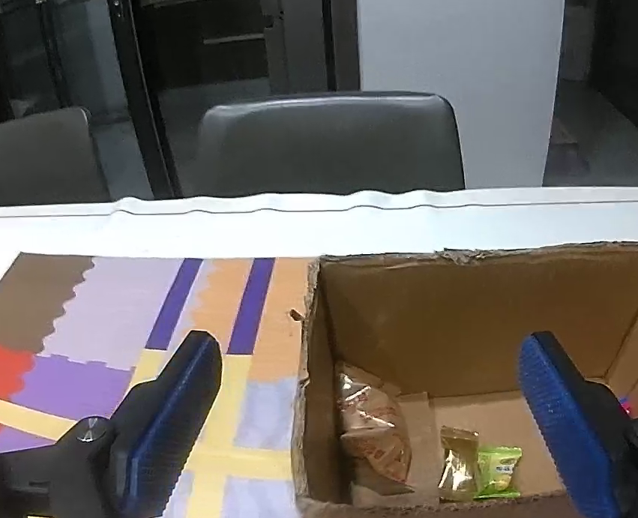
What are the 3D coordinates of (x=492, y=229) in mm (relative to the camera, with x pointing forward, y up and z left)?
(517, 33, -203)

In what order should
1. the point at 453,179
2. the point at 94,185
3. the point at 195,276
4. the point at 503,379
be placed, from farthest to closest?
the point at 94,185, the point at 453,179, the point at 195,276, the point at 503,379

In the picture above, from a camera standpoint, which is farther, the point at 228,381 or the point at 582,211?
the point at 582,211

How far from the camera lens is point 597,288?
0.260 metres

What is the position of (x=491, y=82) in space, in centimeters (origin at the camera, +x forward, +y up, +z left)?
(119.5, 50.8, -49.3)

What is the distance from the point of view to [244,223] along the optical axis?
577mm

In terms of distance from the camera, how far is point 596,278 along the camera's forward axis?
255 mm

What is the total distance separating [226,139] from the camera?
2.057ft

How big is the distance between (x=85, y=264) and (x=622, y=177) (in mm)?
2227

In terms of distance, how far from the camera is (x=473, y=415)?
1.066 ft

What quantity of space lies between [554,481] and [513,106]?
1216 millimetres

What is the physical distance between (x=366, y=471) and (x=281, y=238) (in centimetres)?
31.4

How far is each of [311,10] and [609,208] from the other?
3.504ft

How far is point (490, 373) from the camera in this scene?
1.046 feet

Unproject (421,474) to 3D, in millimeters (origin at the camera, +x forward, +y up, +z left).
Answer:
(292, -152, -67)

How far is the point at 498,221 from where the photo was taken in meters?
0.526

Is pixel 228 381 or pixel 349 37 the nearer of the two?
pixel 228 381

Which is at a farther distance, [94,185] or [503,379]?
[94,185]

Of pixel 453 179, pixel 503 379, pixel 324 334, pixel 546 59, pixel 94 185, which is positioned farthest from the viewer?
pixel 546 59

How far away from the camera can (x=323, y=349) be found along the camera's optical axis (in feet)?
0.869

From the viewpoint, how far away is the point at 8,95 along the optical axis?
1479 mm

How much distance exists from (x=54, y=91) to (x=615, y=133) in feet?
9.408

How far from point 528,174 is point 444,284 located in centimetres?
129.5
